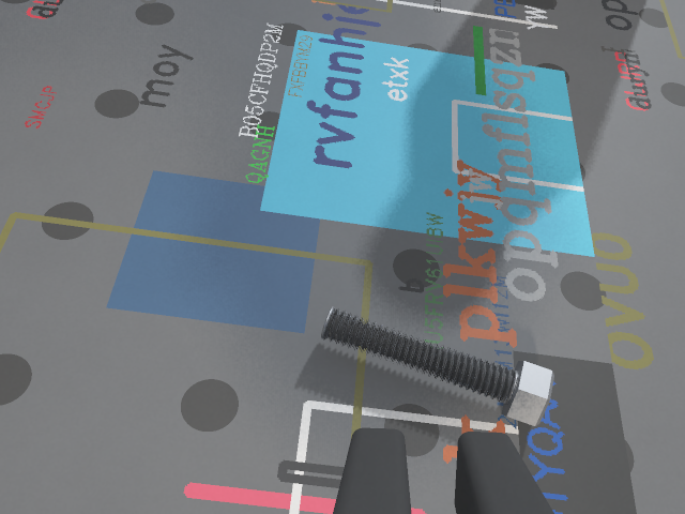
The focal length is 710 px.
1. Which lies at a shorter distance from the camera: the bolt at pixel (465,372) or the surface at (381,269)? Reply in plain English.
The bolt at pixel (465,372) is closer to the camera.
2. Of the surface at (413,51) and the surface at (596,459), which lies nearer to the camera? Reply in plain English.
The surface at (596,459), I think.
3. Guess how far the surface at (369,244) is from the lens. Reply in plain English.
Maybe 18.3 cm.
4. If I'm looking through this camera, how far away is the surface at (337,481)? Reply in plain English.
About 14.5 cm from the camera.
